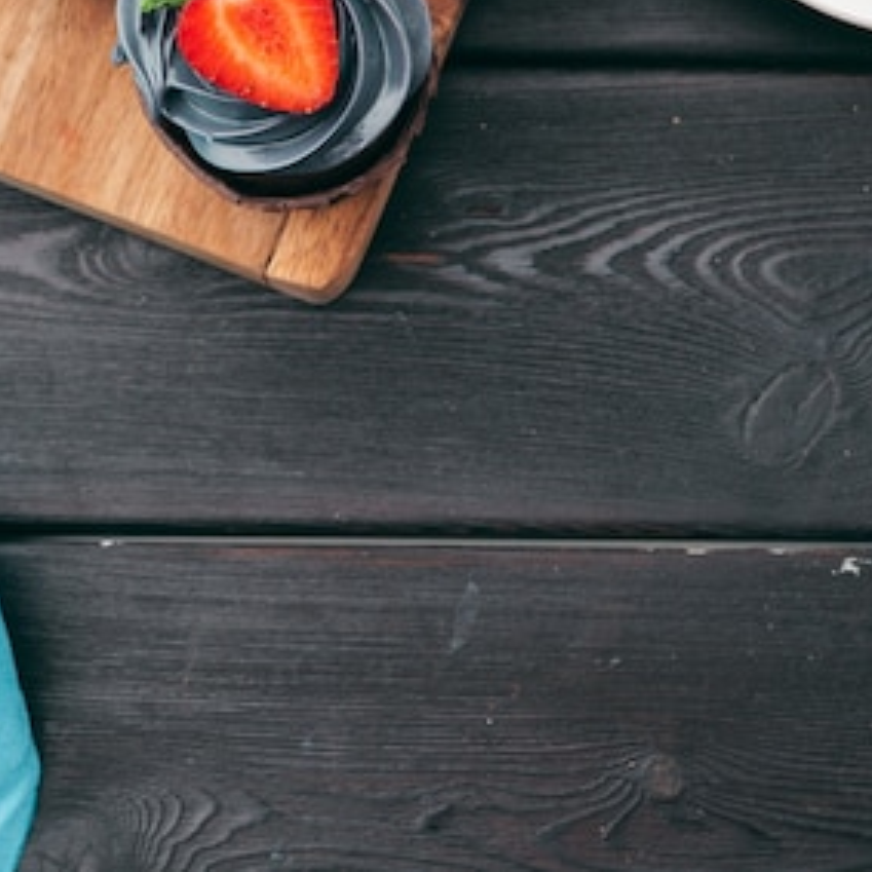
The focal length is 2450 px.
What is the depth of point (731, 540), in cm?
58.0
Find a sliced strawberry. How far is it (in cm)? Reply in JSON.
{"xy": [266, 32], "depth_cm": 50.7}
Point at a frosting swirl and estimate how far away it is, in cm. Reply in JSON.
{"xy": [362, 53], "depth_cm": 52.1}
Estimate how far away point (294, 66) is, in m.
0.51
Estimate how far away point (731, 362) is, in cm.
58.1
